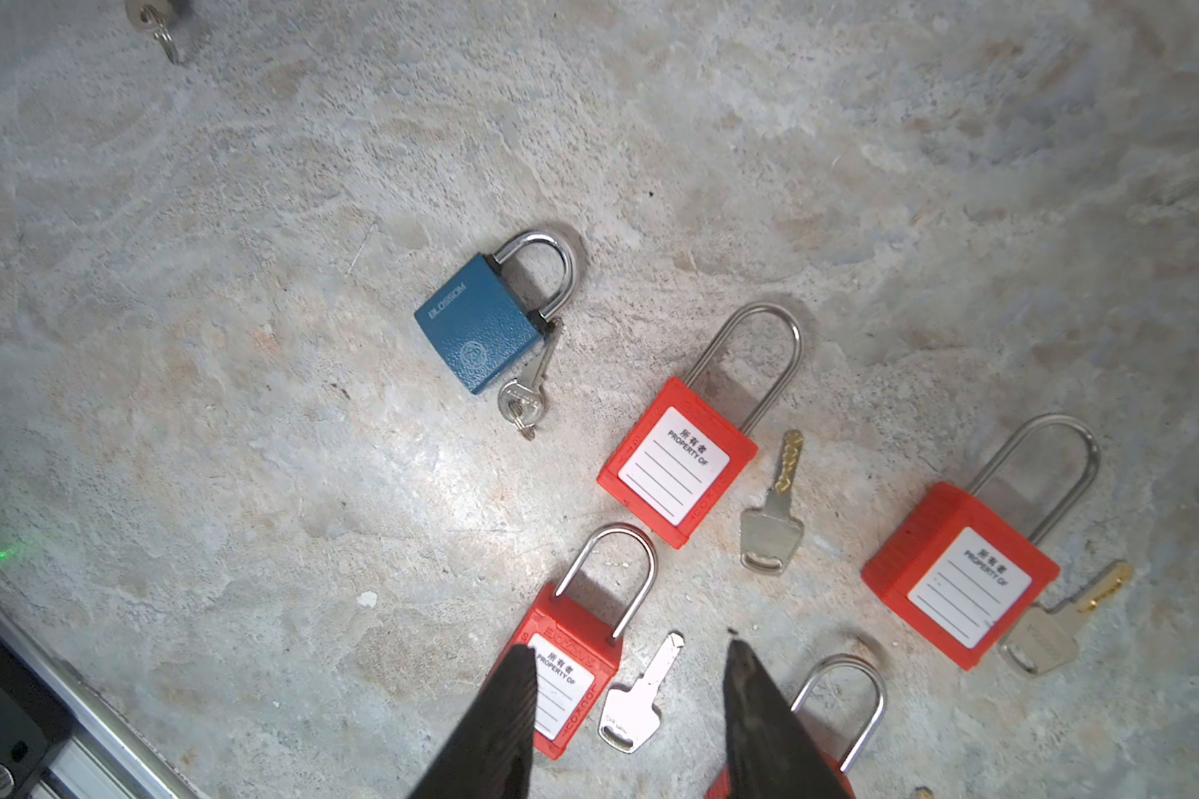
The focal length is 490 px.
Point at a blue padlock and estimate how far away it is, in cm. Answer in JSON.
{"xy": [479, 326], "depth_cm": 18.1}
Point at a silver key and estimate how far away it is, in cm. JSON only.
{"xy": [769, 532], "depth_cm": 18.8}
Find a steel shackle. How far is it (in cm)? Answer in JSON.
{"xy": [610, 529], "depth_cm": 18.6}
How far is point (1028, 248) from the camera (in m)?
0.172
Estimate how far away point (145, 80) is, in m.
0.202
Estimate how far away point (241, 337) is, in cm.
20.7
